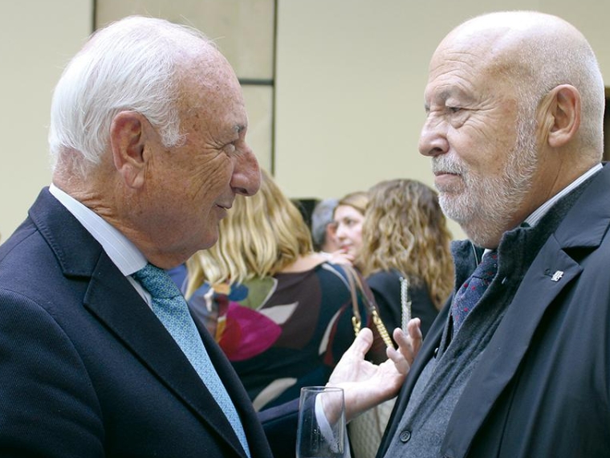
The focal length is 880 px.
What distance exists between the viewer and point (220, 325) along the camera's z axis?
9.01 feet

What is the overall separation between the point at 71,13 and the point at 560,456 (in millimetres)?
5828

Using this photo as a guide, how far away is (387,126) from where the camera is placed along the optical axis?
6555 millimetres

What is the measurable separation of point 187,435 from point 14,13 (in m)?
5.69

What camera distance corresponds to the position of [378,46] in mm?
6554

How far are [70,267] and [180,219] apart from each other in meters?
0.21

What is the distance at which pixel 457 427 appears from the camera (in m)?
1.44

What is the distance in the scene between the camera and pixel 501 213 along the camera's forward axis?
1672mm

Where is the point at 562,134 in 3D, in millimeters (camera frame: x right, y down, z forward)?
(478, -175, 1613)

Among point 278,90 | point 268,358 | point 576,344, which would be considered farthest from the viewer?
point 278,90

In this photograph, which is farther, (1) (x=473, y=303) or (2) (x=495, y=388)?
(1) (x=473, y=303)

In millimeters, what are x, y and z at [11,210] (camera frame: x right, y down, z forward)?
(-2110, -130, 6401)

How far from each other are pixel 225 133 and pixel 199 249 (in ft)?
0.72

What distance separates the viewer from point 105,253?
1.44 meters

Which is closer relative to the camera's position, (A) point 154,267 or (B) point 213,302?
(A) point 154,267

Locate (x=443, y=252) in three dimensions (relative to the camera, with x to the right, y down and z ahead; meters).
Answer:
(0.58, 0.10, 3.65)

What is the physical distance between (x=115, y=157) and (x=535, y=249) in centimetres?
76

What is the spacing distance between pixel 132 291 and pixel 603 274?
0.76 m

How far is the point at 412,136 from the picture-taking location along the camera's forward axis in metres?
6.57

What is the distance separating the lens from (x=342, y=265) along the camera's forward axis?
2909mm

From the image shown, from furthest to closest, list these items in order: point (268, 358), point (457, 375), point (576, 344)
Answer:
point (268, 358)
point (457, 375)
point (576, 344)

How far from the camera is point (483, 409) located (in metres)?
1.41
